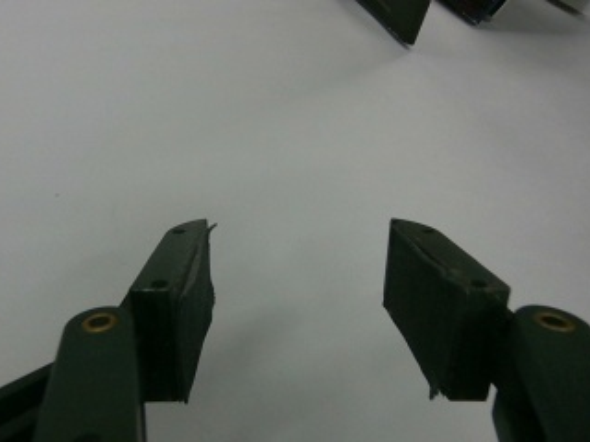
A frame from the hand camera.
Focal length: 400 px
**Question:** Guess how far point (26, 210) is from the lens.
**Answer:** Its depth is about 132 mm.

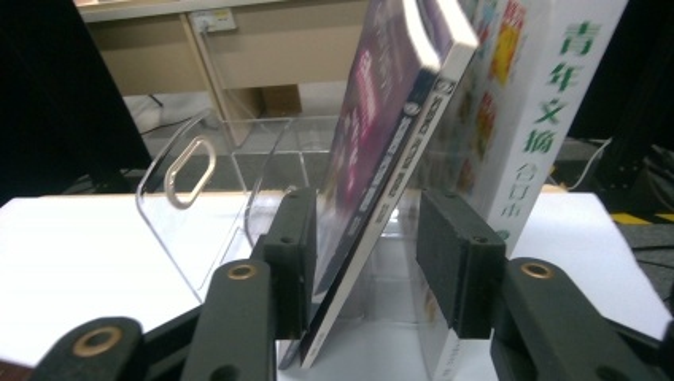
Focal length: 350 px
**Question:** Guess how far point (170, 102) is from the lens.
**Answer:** Its depth is about 2324 mm.

